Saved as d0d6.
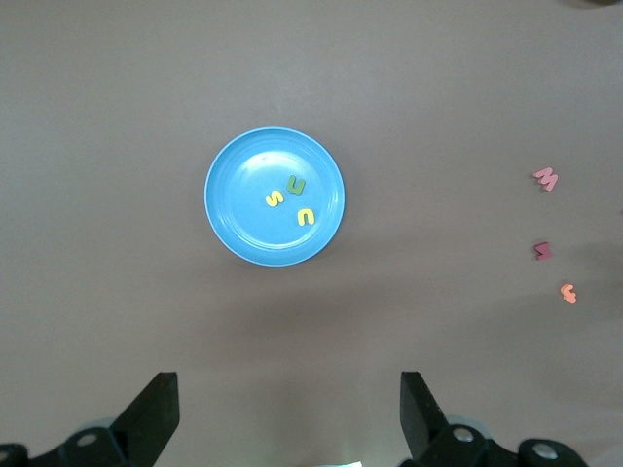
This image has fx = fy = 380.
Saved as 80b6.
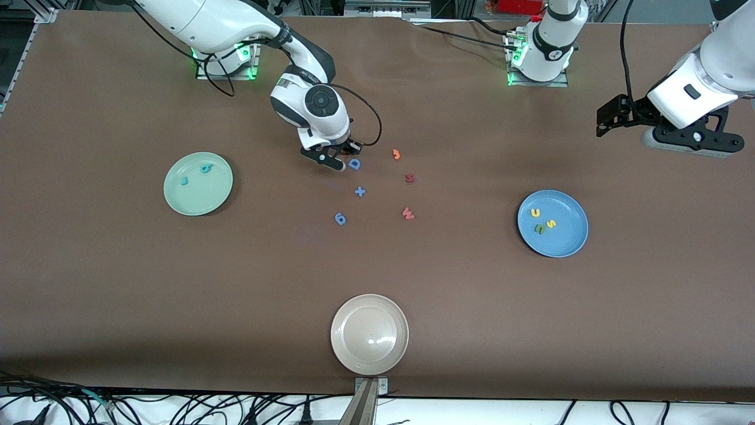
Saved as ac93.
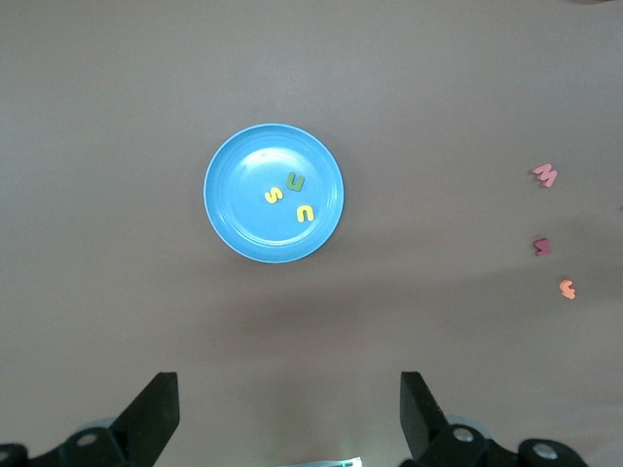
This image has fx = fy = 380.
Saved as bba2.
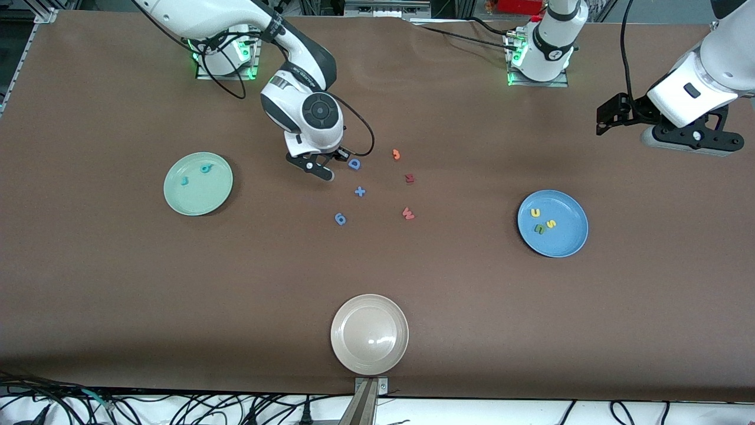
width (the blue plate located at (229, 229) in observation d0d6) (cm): 20
